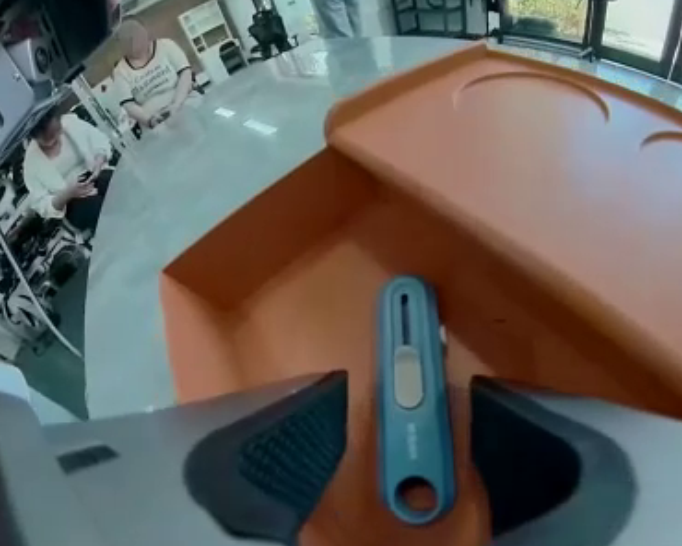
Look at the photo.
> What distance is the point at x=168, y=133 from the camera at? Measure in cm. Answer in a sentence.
The point at x=168, y=133 appears at a camera distance of 53 cm.
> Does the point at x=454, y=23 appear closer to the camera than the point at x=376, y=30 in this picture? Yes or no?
Yes.
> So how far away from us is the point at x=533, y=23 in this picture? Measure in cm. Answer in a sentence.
Looking through the camera, the point at x=533, y=23 is about 161 cm away.
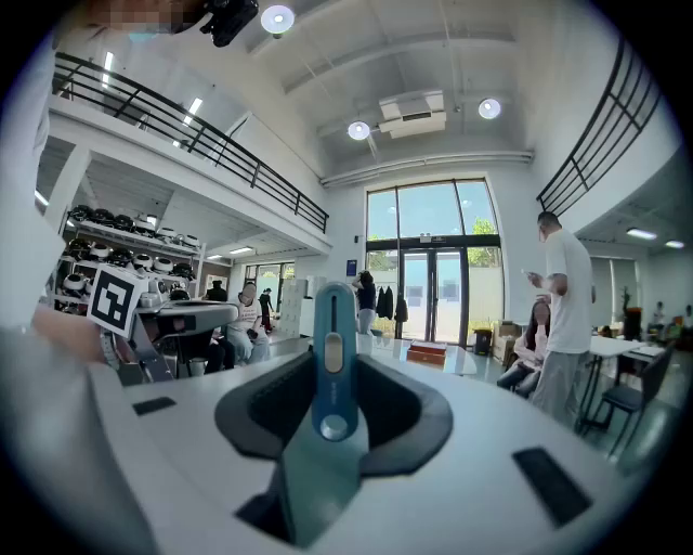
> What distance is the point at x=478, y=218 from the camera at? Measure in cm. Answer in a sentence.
The point at x=478, y=218 appears at a camera distance of 323 cm.
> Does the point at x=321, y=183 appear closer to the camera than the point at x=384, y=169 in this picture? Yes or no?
No.
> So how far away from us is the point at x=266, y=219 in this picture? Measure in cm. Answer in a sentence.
Looking through the camera, the point at x=266, y=219 is about 290 cm away.
